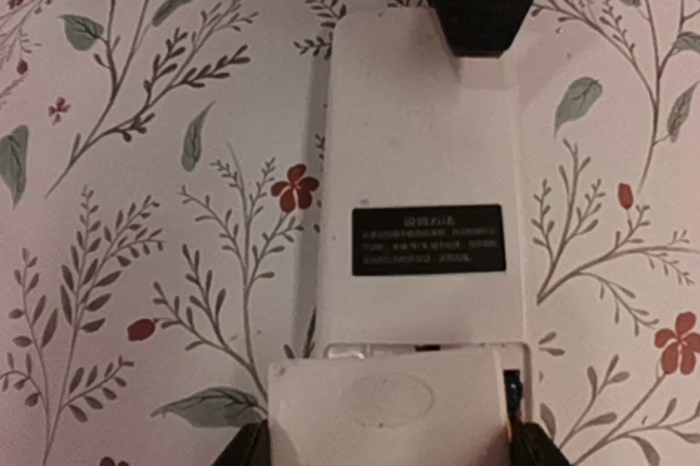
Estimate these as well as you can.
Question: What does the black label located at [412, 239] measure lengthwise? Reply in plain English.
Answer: Judging from the image, the black label located at [412, 239] is about 3.7 cm long.

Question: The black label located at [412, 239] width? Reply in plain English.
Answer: The estimated width of the black label located at [412, 239] is 1.7 cm.

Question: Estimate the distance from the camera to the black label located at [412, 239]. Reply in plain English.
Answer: The black label located at [412, 239] appears at a camera distance of 12.2 cm.

